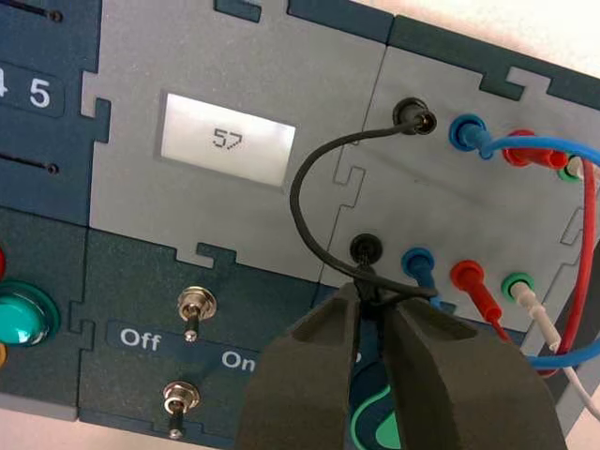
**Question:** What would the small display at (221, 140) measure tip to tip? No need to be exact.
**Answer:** 49 mm

